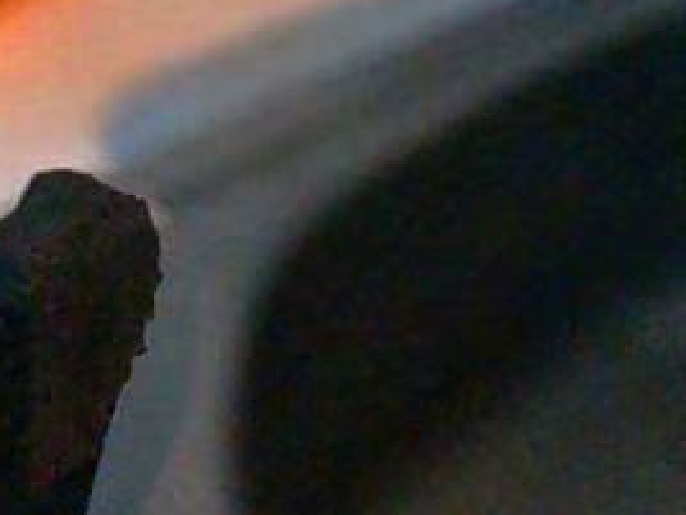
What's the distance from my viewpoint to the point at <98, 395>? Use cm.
9.0 centimetres
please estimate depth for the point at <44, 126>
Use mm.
282 millimetres
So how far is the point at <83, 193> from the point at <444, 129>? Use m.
0.213 metres
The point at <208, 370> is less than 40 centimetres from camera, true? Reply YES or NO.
YES
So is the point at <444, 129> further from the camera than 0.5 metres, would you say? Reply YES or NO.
NO
